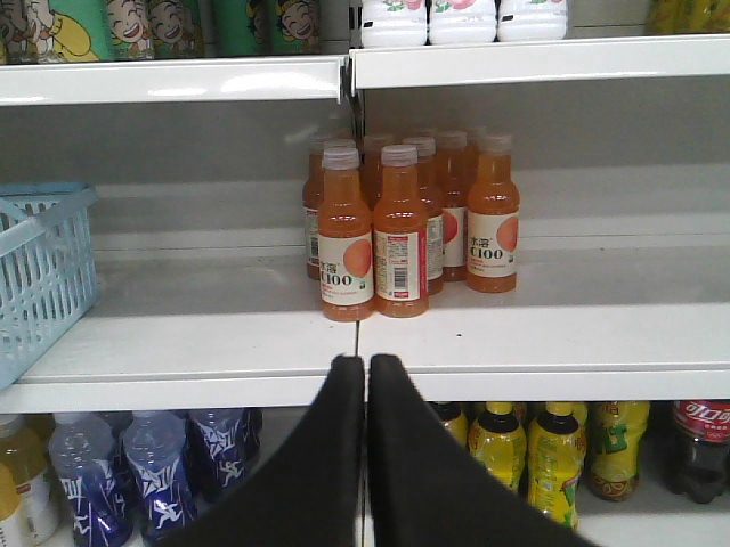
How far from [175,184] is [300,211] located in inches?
7.55

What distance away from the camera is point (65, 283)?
648 mm

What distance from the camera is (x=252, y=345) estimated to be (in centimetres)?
61.7

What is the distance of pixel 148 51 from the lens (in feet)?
1.905

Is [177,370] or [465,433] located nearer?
[177,370]

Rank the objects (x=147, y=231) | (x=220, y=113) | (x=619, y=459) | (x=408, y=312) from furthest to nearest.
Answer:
(x=147, y=231) > (x=220, y=113) > (x=619, y=459) > (x=408, y=312)

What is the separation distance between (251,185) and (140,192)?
0.552 feet

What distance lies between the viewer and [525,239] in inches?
33.98

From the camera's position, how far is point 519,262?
2.682ft

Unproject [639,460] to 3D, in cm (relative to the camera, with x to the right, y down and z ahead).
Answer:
(40.2, 30.0, 82.7)

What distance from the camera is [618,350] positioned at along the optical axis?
57.9 centimetres

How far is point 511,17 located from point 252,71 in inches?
9.70

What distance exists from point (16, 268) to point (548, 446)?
1.972ft

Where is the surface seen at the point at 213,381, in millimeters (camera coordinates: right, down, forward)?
(-148, 125, 560)

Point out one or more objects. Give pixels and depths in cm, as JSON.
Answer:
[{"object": "basket", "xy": [47, 274], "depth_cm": 60.8}, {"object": "dark cola bottle", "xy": [697, 445], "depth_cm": 73.4}]

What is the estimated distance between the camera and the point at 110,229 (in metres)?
0.877

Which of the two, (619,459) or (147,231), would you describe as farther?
(147,231)

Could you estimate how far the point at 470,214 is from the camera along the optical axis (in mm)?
710
